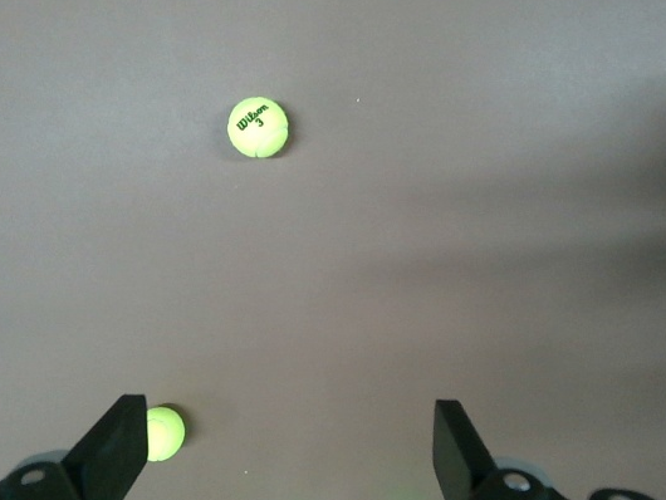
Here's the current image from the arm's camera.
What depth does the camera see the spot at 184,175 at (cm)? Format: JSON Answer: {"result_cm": 60.0}
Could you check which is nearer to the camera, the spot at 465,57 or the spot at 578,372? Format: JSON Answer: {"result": "spot at 465,57"}
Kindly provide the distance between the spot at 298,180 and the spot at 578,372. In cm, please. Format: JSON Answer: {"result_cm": 45.7}
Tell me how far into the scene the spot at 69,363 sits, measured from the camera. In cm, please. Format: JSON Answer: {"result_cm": 65.0}
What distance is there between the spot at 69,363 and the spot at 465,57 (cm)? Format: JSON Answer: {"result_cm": 64.6}
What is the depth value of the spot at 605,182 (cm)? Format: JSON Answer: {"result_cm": 61.3}
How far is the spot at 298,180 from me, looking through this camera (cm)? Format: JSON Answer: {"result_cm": 60.5}
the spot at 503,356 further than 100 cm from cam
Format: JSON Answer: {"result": false}
